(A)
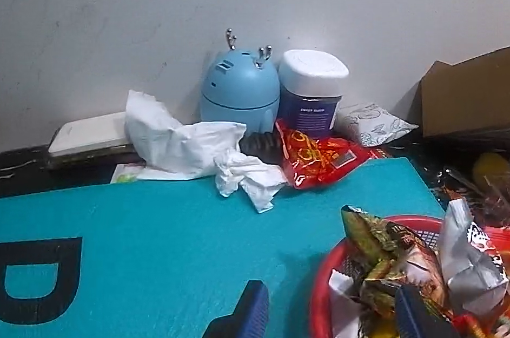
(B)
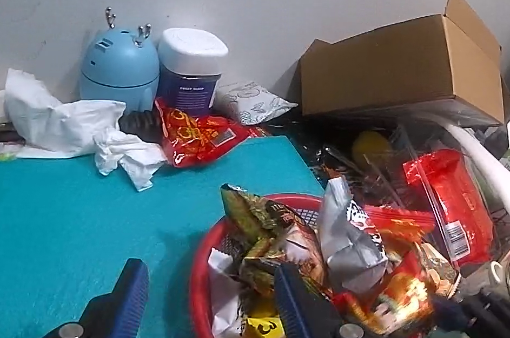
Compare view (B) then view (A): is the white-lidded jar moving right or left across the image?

right

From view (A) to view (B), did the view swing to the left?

no

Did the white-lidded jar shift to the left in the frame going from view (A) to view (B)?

yes

